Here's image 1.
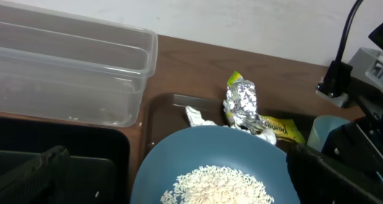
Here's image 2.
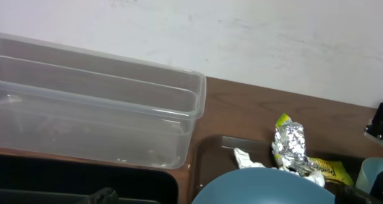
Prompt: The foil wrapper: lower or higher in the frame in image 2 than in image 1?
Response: Lower

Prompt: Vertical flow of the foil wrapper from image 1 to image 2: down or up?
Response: Down

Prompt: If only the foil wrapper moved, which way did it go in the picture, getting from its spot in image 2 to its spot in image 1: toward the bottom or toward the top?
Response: Toward the top

